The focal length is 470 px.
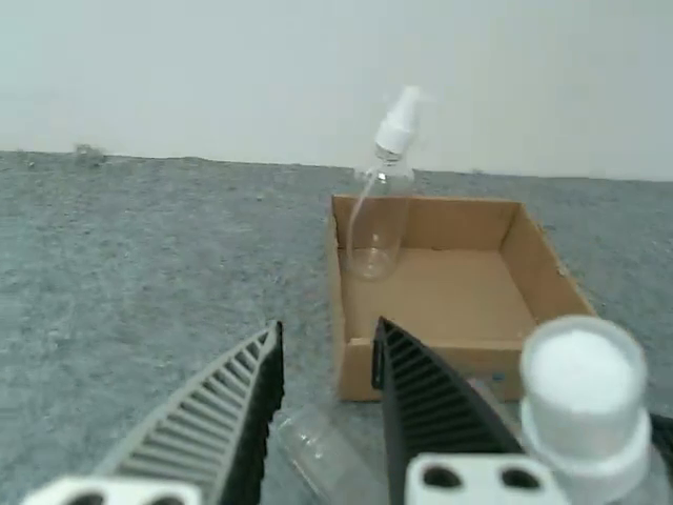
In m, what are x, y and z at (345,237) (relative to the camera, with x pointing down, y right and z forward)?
(-0.015, 0.009, 0.389)

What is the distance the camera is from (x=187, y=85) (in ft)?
1.513

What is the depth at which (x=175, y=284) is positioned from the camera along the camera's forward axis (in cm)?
34.6

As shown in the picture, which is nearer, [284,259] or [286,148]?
[284,259]

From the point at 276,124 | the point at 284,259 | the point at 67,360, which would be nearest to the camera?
the point at 67,360

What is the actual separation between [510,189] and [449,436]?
448 millimetres

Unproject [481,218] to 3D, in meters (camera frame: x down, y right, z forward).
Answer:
(-0.031, 0.120, 0.390)

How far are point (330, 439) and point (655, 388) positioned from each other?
229mm

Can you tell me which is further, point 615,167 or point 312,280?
point 615,167

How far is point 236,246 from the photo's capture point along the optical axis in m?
0.380

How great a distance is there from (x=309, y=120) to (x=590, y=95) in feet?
0.914

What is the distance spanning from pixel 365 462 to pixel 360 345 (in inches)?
2.37

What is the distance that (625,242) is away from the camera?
1.413 ft

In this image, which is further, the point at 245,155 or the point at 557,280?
the point at 245,155

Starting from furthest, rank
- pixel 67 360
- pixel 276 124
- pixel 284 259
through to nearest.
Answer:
pixel 276 124 → pixel 284 259 → pixel 67 360

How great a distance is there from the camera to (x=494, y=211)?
386 millimetres

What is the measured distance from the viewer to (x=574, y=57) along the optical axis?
442 mm

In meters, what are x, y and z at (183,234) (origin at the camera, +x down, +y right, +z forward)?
(-0.018, -0.123, 0.387)

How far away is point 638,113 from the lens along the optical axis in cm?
48.2

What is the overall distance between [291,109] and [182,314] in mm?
248

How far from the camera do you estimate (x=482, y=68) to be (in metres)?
0.450

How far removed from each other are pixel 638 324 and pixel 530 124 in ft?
0.748

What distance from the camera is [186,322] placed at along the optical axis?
0.322 metres
